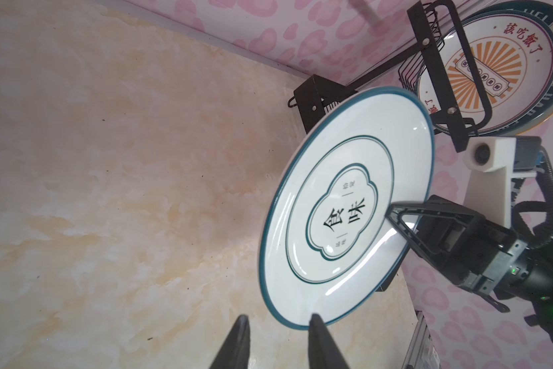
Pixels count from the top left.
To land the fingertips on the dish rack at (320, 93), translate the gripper 3.6 inches right, 2.5 inches up and 16.6 inches forward.
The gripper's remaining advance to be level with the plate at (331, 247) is 3.9 inches.
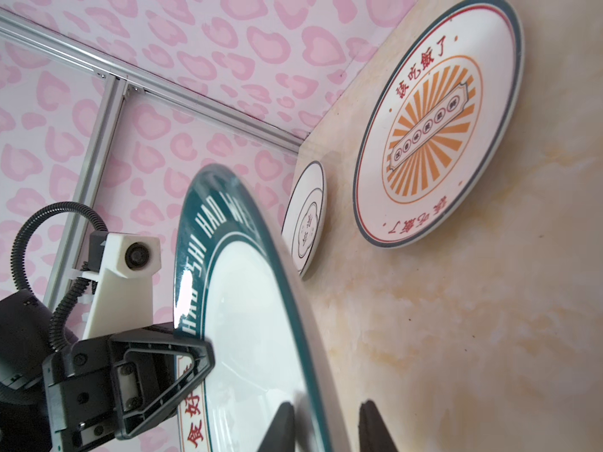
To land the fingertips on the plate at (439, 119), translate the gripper 3.8 inches right, 3.0 inches up and 7.4 inches forward.
